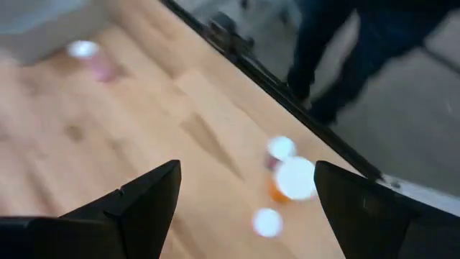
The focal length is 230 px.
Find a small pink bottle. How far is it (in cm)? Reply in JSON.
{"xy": [83, 50], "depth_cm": 31.1}
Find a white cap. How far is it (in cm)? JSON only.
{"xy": [295, 172], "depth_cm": 24.6}
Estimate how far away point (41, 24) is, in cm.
33.7
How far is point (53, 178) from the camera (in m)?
0.30
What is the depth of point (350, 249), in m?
0.08
